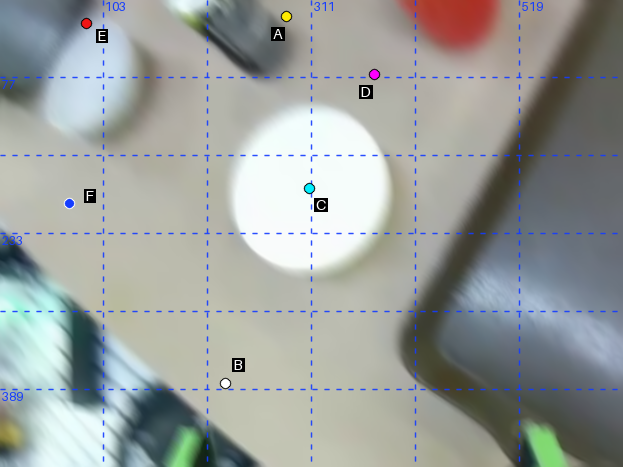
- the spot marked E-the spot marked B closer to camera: The spot marked B.
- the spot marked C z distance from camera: 38cm.
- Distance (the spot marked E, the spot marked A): 27cm.
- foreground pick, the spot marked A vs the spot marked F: The spot marked A.
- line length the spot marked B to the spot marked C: 18cm.
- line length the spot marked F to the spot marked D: 34cm.
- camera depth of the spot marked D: 43cm.
